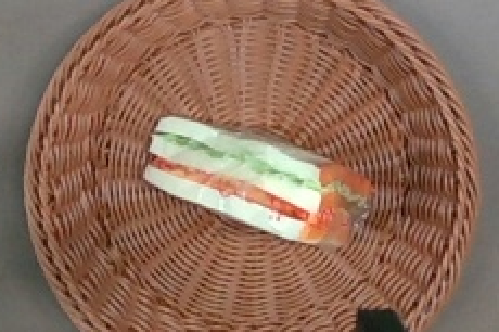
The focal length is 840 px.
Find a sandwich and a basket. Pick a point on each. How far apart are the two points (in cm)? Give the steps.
Sandwich: pixel (257, 179), depth ≈ 49.8 cm
Basket: pixel (233, 317), depth ≈ 59.5 cm
Offset in the image plane ≈ 11.5 cm
Depth offset = 59.5 − 49.8 = 9.7 cm
Straight-line distance = √(offset in the image plane² + depth offset²) = √(11.5² + 9.7²) = 15.0 cm
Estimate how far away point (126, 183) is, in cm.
58.9
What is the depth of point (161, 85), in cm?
58.2
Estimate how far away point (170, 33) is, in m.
0.571
